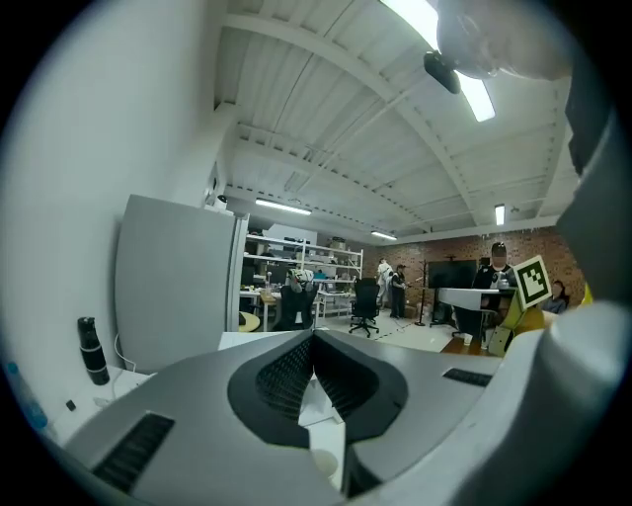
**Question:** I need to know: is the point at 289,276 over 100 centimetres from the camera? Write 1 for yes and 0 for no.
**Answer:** 1

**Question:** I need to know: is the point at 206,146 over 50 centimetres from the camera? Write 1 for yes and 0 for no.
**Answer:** 1

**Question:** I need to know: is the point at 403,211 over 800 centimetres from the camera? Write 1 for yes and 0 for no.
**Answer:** 0

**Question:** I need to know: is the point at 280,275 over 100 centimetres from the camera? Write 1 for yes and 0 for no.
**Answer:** 1

